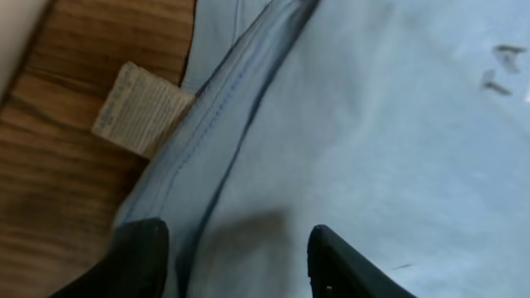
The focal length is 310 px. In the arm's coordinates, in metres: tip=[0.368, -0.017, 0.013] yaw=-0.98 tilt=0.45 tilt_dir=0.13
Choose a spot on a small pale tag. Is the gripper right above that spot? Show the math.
Small pale tag: at (148, 103)
Going straight down, the gripper lands at: (227, 216)
Gap right in the picture ≈ -0.028 m
Gap up in the picture ≈ 0.041 m
Picture right, in the arm's axes = (cos(yaw), sin(yaw)) = (cos(-0.98), sin(-0.98)) = (0.557, -0.830)
Picture up, in the arm's axes = (-sin(yaw), cos(yaw)) = (0.830, 0.557)
Move = gap right × picture right + gap up × picture up = -0.028 × (0.557, -0.830) + 0.041 × (0.830, 0.557) = (0.018, 0.046) m
New position = tip + move = (0.368, -0.017) + (0.018, 0.046) = (0.386, 0.029) m
Length of the move = √(0.018² + 0.046²) = 0.049 m
Lined up (within 0.02 m)? 0.049 ≥ 0.02, so no
